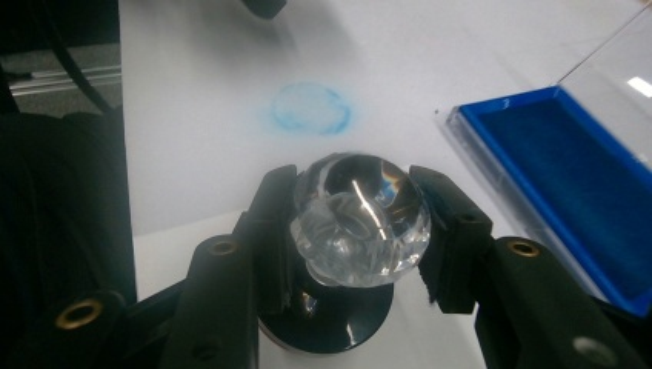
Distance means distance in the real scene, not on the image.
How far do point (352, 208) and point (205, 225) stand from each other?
10.0 cm

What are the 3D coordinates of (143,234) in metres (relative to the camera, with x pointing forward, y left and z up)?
(0.153, 0.083, -0.023)

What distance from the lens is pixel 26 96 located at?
101.7 centimetres

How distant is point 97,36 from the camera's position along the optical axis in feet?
3.635

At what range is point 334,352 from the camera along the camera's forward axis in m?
0.097

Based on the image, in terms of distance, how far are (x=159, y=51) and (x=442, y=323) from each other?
0.767 feet

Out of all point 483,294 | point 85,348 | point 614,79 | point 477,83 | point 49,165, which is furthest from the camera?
point 614,79

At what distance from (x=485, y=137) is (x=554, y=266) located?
5.61 inches

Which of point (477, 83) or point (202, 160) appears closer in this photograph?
point (202, 160)

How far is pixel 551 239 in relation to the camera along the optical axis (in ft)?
0.534

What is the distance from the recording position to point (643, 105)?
250 millimetres

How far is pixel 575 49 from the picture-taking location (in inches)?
11.14

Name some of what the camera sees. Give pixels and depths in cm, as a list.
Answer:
- stamp (359,220): 8.1 cm

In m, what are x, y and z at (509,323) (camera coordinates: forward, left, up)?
(0.062, -0.035, -0.026)

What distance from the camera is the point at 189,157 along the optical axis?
7.03 inches

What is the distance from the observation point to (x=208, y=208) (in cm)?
16.4

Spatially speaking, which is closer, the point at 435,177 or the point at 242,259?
the point at 242,259

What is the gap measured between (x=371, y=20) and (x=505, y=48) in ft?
0.367
